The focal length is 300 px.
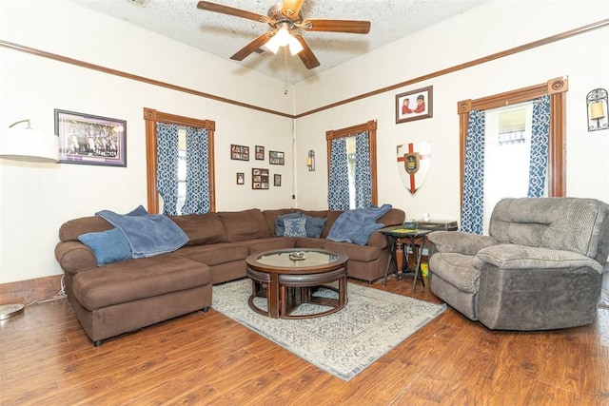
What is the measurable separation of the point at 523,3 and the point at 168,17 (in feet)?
13.7

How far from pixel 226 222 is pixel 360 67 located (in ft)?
10.7

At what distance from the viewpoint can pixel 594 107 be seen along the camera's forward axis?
9.46 feet

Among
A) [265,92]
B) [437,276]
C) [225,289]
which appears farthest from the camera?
[265,92]

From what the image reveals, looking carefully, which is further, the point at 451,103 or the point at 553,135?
the point at 451,103

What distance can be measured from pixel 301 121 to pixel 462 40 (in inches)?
119

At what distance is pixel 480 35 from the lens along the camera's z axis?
366 cm

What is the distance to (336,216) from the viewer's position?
4855 mm

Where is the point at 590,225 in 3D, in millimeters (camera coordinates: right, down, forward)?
(2252, 180, 2373)

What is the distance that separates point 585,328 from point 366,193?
9.79ft

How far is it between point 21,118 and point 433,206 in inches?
195

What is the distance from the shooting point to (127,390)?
1735 mm

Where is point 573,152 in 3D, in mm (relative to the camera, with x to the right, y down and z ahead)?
(2746, -515, 3078)

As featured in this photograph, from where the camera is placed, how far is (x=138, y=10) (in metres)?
3.67

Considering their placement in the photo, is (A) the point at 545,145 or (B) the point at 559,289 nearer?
(B) the point at 559,289

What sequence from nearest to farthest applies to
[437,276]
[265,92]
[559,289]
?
[559,289] → [437,276] → [265,92]

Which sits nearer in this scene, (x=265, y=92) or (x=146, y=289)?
(x=146, y=289)

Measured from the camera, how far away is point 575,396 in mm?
1620

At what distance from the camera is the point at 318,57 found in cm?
498

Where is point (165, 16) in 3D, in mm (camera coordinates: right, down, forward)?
(-1754, -2347, 3791)

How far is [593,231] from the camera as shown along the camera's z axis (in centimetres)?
236

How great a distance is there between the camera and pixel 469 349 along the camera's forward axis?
213cm

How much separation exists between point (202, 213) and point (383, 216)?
272 cm
